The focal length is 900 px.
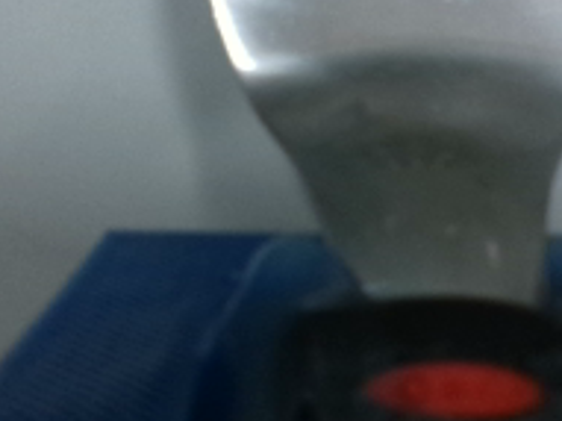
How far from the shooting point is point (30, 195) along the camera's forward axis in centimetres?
9.7

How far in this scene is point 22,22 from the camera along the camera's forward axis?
0.10 metres

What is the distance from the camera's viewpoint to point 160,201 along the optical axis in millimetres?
98

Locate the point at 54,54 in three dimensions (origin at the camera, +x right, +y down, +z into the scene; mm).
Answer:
(-26, -18, 104)

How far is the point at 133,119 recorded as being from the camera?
10.1 centimetres

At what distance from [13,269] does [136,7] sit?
34mm

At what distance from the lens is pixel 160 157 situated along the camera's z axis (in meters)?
0.10

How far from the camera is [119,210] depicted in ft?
0.32

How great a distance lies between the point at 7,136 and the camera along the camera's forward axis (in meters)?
0.10

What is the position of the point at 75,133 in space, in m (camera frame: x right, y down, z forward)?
(-0.023, -0.008, 0.100)

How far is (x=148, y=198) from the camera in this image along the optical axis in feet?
0.32

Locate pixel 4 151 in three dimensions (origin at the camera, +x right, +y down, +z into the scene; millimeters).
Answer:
(-30, -6, 99)

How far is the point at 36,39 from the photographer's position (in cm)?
10.5

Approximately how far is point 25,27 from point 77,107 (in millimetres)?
12
